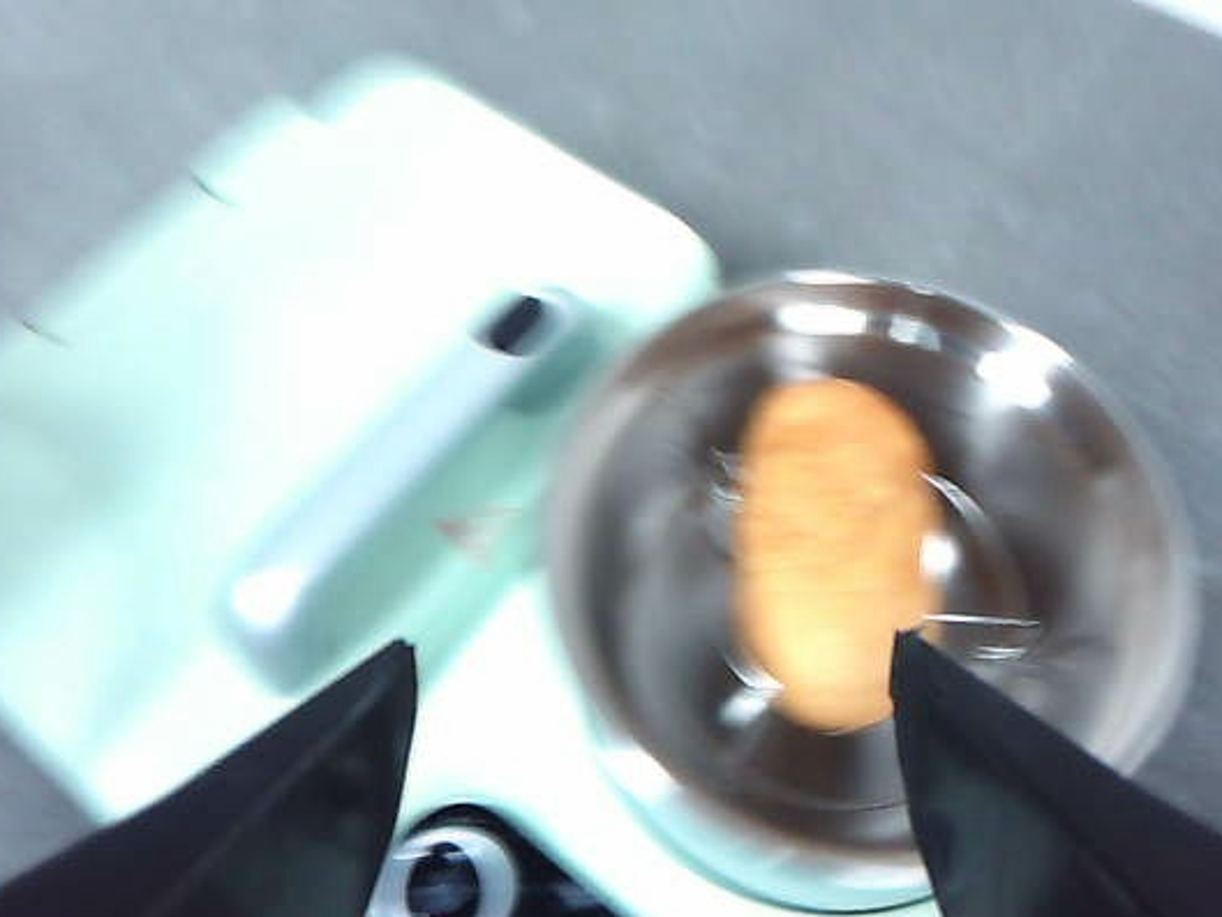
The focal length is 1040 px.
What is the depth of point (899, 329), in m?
0.280
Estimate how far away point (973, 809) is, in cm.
9.5
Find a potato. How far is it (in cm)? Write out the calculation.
Position in the image: (835, 518)
Endpoints: (837, 379), (837, 731)
Apparent size = 731 - 379 = 352 px
Physical size: about 9.1 cm
Distance = focal length * physical size / apparent size = 1040 * 9.1 / 352 = 26.9 cm
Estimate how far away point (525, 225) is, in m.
0.365
